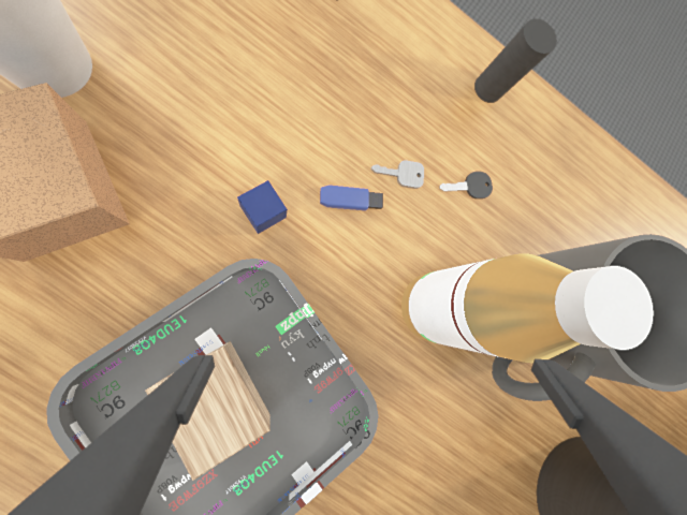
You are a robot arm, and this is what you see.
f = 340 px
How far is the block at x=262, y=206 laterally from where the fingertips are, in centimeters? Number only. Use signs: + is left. 6.4
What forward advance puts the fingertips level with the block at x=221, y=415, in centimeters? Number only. 5.4
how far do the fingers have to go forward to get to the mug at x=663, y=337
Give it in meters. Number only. 0.089
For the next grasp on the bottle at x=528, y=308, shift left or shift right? right
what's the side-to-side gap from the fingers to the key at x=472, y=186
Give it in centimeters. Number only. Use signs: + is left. -9.8
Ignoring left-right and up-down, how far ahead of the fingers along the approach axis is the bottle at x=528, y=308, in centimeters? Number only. 3.9
